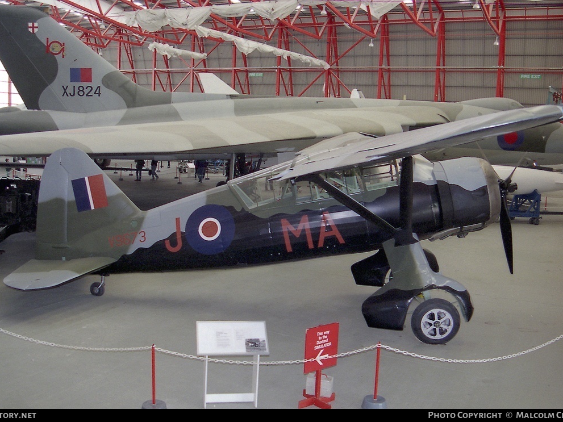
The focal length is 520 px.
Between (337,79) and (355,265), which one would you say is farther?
(337,79)

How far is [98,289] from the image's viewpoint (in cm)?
725

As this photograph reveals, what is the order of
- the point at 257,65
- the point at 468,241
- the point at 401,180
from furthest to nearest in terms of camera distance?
the point at 257,65 → the point at 468,241 → the point at 401,180

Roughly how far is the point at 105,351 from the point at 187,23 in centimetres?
1517

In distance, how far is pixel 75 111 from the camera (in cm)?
1320

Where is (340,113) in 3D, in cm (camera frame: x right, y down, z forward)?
(148, -243, 1310)

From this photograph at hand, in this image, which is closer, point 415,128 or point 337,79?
point 415,128

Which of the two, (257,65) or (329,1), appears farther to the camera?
(257,65)

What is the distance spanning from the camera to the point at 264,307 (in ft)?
23.0

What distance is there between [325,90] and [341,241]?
25.9m

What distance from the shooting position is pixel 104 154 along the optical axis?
30.3ft

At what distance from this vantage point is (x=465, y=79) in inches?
1233

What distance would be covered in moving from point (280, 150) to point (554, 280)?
247 inches

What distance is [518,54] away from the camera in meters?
29.5

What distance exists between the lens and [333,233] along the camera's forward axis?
6.32m

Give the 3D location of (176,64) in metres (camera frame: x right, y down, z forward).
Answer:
(-8.67, -12.08, 43.07)

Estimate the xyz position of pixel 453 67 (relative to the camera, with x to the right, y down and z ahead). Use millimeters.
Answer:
(7668, -6398, 23421)

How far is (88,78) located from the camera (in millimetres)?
13003

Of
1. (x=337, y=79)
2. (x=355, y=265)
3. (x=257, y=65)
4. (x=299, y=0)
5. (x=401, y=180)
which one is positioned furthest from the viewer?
(x=257, y=65)

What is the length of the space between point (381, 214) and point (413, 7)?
62.7ft

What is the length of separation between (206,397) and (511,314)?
4236 millimetres

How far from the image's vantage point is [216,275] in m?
8.51

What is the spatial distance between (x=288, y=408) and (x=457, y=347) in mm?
2281
